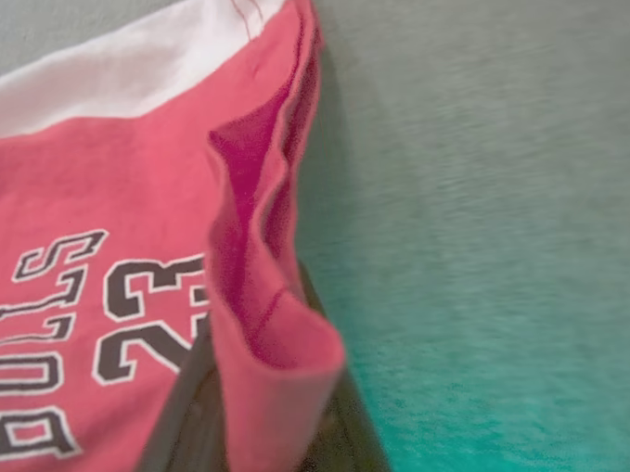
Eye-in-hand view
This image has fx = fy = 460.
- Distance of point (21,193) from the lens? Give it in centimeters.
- 13.9 cm
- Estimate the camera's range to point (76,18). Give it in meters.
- 0.194 m
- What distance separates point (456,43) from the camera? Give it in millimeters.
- 139 mm
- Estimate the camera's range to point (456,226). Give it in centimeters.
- 11.5 cm
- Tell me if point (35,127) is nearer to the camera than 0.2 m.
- Yes
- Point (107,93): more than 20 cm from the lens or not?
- No
